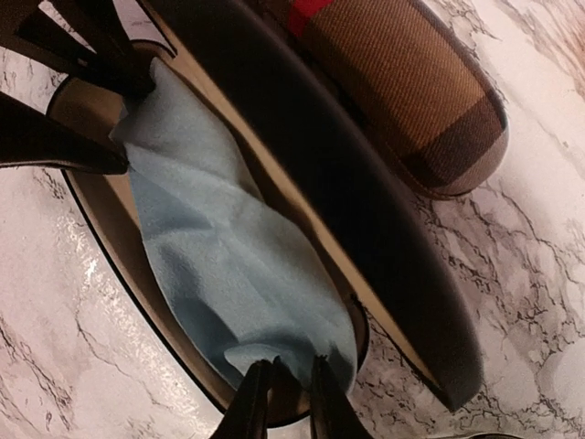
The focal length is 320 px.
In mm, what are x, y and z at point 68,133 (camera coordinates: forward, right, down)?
(69, -58, -23)

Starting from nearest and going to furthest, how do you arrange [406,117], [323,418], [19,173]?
1. [323,418]
2. [406,117]
3. [19,173]

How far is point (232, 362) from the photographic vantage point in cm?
9.7

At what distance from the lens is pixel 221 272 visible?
10.2cm

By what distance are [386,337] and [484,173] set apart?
0.07m

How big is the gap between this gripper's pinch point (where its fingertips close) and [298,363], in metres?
0.006

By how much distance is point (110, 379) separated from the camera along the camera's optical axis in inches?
4.21

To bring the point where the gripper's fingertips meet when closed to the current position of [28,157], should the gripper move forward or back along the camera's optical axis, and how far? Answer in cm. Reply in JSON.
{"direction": "back", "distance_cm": 3.7}

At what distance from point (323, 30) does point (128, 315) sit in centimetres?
12.9

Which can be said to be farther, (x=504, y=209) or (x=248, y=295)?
(x=504, y=209)

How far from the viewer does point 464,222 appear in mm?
127

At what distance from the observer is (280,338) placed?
0.10m

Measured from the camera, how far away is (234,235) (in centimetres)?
9.6

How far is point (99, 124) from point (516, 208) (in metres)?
0.20

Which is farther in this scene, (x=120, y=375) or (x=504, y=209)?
(x=504, y=209)

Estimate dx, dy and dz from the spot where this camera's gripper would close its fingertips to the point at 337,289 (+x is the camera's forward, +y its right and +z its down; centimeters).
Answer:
(1.5, 1.7, -2.6)

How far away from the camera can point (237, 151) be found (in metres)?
0.10

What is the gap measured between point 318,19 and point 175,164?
0.228ft

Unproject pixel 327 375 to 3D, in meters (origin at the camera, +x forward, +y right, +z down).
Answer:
(0.080, 0.012, 0.044)

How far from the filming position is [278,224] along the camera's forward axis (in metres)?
0.10

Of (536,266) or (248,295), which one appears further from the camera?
(536,266)

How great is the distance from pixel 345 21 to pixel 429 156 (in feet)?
0.18

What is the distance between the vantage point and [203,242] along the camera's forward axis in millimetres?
102

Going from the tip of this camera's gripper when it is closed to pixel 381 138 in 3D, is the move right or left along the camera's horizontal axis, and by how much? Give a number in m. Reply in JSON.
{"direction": "right", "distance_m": 0.032}

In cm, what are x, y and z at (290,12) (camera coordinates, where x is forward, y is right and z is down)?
(9.8, 0.2, -7.4)

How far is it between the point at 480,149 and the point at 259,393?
10.6 centimetres

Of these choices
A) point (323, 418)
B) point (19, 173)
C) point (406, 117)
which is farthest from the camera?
point (19, 173)
